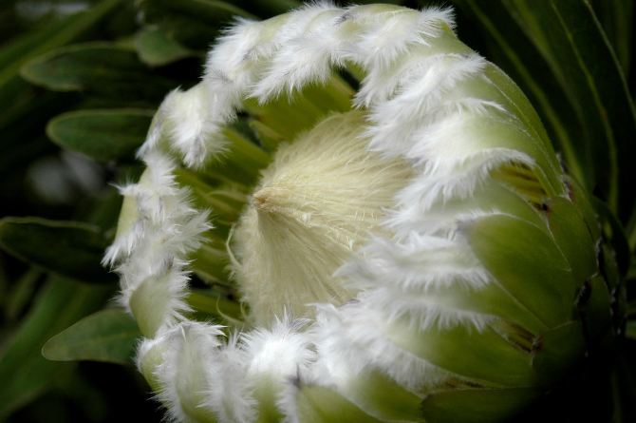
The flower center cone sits 159 millimetres from the camera.
